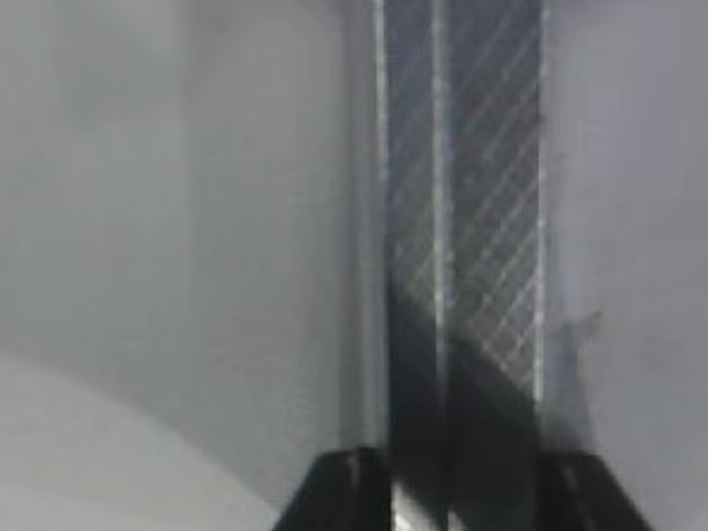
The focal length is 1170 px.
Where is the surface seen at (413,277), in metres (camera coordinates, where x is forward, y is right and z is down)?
(0.119, 0.006, 0.001)

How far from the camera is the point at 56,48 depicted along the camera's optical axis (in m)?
0.112

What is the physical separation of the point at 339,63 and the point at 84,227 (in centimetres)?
3.0

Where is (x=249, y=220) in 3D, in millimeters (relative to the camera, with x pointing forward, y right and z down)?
(122, -11, -5)

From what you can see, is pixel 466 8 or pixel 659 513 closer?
pixel 466 8

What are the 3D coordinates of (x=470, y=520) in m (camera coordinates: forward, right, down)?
(0.129, 0.013, 0.028)

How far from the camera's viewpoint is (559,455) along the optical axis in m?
0.115

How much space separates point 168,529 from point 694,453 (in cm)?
6.1

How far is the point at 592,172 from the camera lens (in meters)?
0.122

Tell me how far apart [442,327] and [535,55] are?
0.029 metres

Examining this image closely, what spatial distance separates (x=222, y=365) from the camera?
12.6 centimetres

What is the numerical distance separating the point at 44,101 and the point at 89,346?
0.026 metres

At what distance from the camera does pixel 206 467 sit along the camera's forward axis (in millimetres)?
130

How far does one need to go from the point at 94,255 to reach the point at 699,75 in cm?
6.5

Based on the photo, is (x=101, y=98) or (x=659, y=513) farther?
(x=659, y=513)

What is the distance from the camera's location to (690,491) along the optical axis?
137 millimetres

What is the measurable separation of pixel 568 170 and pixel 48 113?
0.052 metres

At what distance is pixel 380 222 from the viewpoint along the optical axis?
0.391 ft

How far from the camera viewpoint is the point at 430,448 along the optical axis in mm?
126

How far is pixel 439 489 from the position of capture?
12.8 centimetres
